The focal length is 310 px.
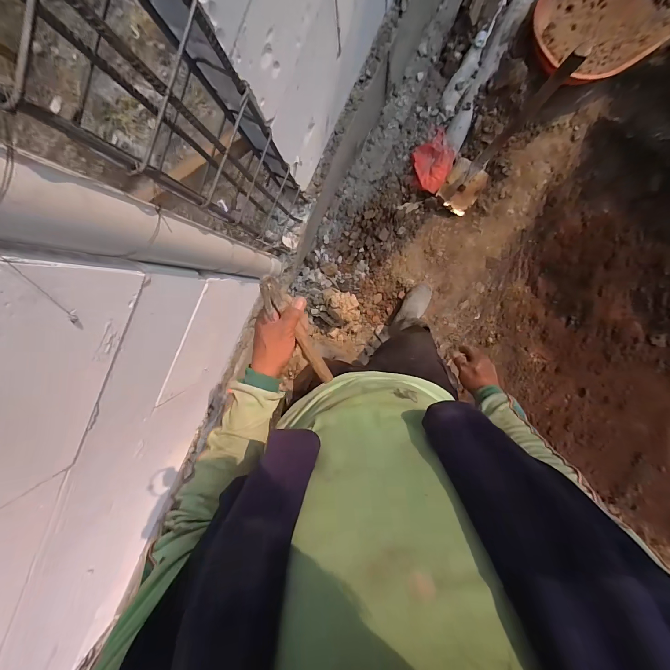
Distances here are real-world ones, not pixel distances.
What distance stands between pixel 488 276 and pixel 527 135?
56.7 centimetres

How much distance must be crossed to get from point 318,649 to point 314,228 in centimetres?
128.5

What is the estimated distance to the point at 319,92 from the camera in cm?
74.3

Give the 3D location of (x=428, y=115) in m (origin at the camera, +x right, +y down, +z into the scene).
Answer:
(0.387, -0.910, 1.259)

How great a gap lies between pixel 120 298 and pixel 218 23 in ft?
1.230

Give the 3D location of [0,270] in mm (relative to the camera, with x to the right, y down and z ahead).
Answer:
(-300, -59, 279)

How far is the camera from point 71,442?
0.486m

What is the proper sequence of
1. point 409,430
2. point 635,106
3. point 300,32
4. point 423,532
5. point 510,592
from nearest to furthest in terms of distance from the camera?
point 510,592
point 423,532
point 409,430
point 300,32
point 635,106

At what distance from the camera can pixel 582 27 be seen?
3.525 feet

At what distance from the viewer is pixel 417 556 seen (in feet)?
0.624

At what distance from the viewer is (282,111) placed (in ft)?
2.030

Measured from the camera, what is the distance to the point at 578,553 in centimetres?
16.2

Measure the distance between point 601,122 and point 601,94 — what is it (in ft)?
0.631

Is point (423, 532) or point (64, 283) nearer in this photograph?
point (423, 532)

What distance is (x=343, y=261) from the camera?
1.318m

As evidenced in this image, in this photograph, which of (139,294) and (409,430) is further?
(139,294)

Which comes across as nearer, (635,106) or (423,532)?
(423,532)

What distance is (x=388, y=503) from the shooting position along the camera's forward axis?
0.757ft

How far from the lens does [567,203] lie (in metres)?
1.452

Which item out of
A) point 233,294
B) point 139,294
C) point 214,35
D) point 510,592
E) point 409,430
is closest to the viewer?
point 510,592

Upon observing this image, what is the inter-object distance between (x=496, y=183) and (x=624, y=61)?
0.509 meters

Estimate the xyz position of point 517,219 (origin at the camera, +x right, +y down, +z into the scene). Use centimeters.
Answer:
(73.5, -46.6, 122.9)

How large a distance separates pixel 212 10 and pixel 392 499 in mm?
553
